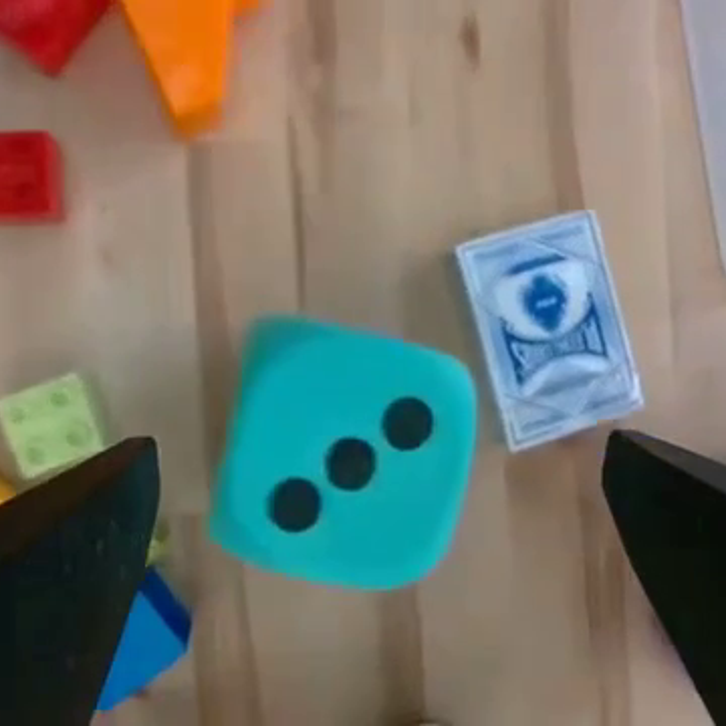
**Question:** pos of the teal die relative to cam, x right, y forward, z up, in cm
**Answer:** (0.3, 20.9, -3.8)

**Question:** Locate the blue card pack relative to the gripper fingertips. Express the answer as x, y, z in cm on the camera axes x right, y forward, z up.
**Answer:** (8.4, 17.7, 3.2)

